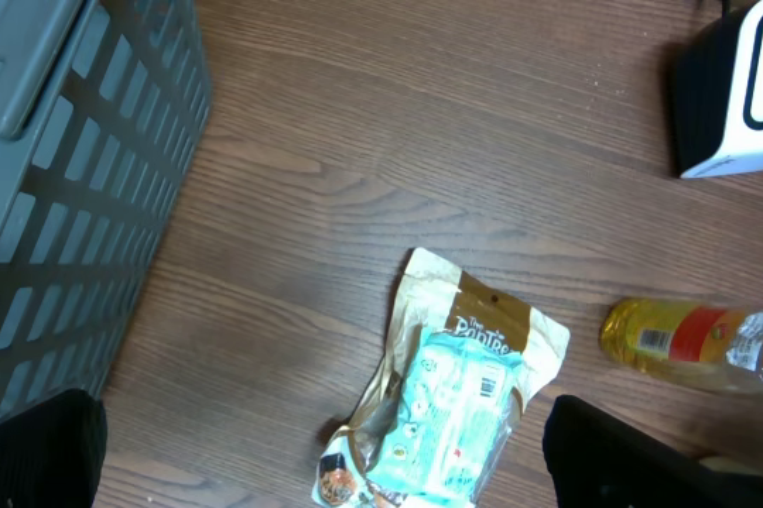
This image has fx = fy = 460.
(1) If someone looks at a mirrored copy of this photo, which side, left or right, should they search for the yellow bottle at (690, 343)?
Solution: Left.
(2) Pushing the grey slatted plastic basket at (37, 98) rightward: does that bring it nearer the image centre?
Solution: Yes.
(3) Swinging the camera left or right would put the yellow bottle at (690, 343) farther from the centre of view. Which is it?
Solution: Left.
(4) Dragging the grey slatted plastic basket at (37, 98) to the right in the image: away from the centre or toward the centre?
Solution: Toward the centre.
